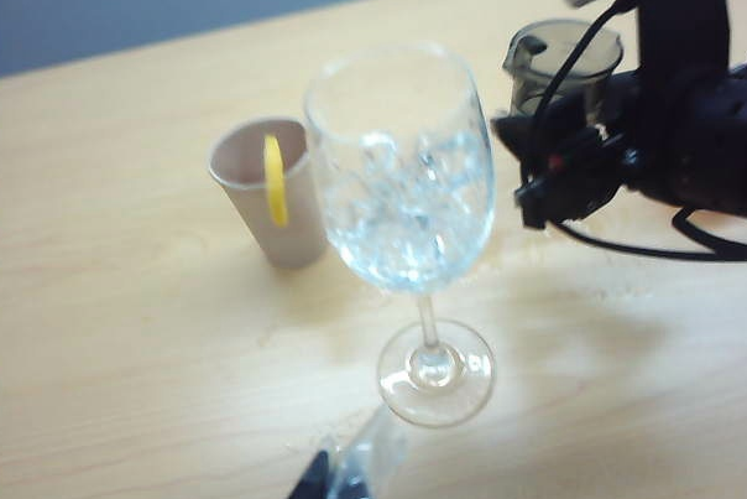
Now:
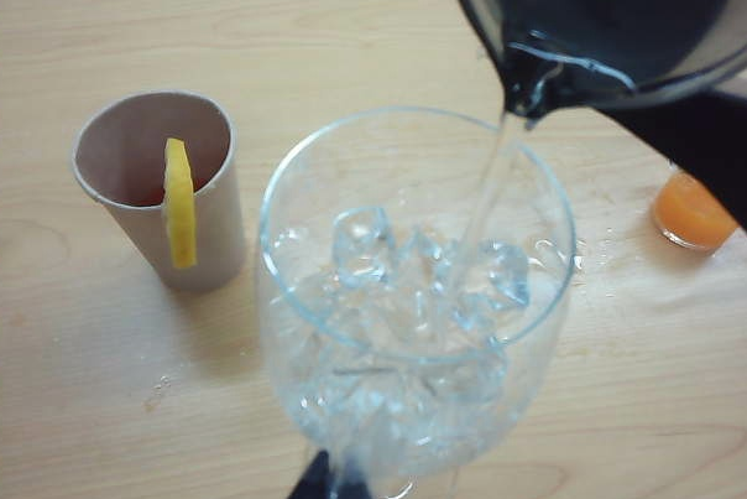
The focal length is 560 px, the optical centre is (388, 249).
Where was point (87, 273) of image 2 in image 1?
[218, 260]
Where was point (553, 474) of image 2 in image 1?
[577, 380]
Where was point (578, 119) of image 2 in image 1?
hidden
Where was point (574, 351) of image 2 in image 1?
[598, 290]
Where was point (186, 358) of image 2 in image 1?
[287, 311]
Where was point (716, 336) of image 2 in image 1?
[733, 271]
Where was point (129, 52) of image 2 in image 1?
[246, 115]
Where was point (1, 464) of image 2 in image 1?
[160, 385]
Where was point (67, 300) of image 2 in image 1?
[205, 278]
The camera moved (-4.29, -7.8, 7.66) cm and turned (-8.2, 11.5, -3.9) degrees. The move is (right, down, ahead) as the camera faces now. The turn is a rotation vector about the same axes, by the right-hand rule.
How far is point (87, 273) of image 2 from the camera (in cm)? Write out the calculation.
Same point in image 1: (218, 260)
Lens distortion: small
Corrected for the turn = (218, 260) rotated by (8.2, -11.5, 3.9) degrees = (85, 160)
Shift in y = 160 - 273 = -113 px
Pixels from centre = 160 - 249 = -89 px
Depth = (focal length * move down - pixels from centre * move ahead) / shift = (560 * (-7.8) - (-89) * 7.66) / (-113) = (-4368 - (-681.74)) / (-113) = -3686.26 / (-113) = 32.6 cm
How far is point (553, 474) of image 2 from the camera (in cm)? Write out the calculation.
Same point in image 1: (577, 380)
Lens distortion: small
Corrected for the turn = (577, 380) rotated by (8.2, -11.5, 3.9) degrees = (449, 302)
Shift in y = 302 - 474 = -172 px
Pixels from centre = 302 - 249 = 53 px
Depth = (focal length * move down - pixels from centre * move ahead) / shift = (560 * (-7.8) - 53 * 7.66) / (-172) = (-4368 - 405.98) / (-172) = -4773.98 / (-172) = 27.8 cm
